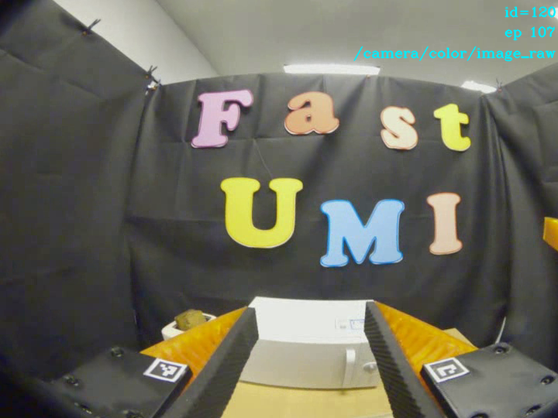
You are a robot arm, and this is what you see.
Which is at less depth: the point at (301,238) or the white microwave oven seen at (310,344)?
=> the white microwave oven seen at (310,344)
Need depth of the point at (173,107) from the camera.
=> about 125.5 cm
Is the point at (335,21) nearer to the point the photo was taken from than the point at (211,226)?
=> no
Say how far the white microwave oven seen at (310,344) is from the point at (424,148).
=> about 110.2 cm
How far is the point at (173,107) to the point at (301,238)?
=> about 111.5 cm
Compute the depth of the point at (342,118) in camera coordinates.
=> about 112.4 cm
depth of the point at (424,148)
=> about 104.3 cm
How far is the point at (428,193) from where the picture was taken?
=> about 100.4 cm
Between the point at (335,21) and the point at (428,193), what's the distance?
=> about 290.0 cm
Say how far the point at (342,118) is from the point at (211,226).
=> about 86.6 cm
